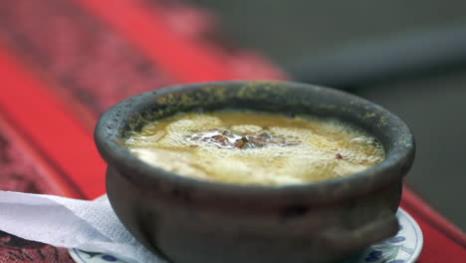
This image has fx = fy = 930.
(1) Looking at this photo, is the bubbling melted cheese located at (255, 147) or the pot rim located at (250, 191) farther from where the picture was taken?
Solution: bubbling melted cheese
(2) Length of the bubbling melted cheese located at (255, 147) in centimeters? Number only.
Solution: 13
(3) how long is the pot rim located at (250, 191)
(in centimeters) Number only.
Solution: 14
